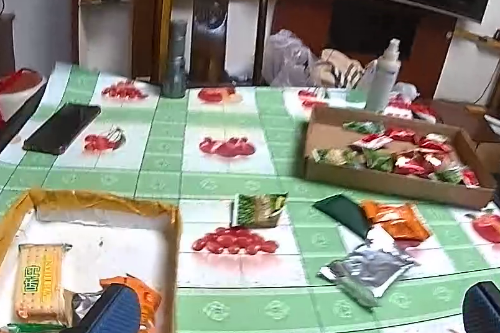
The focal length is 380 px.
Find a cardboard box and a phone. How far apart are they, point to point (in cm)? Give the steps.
Cardboard box: pixel (324, 132), depth ≈ 69.0 cm
Phone: pixel (69, 121), depth ≈ 56.1 cm
Offset in the image plane ≈ 43.6 cm
Depth offset = 69.0 − 56.1 = 12.9 cm
Distance = √(offset in the image plane² + depth offset²) = √(43.6² + 12.9²) = 45.5 cm
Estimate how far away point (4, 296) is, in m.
0.275
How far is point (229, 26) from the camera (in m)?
1.695
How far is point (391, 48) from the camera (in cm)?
70.2
